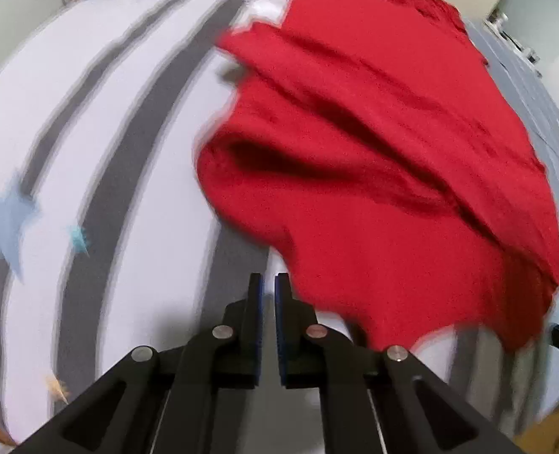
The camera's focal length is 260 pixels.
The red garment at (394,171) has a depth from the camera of 6.5 inches.
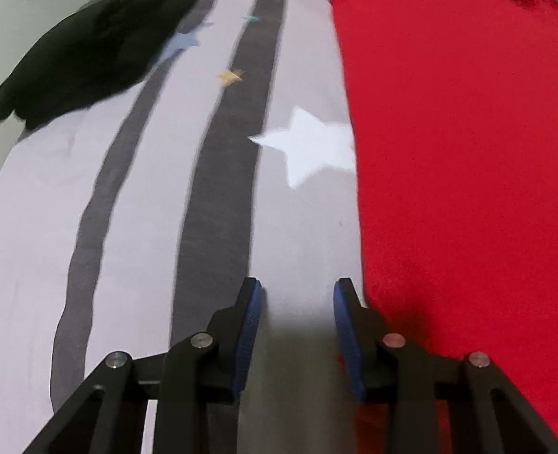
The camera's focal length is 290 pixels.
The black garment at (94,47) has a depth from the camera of 7.0 inches.
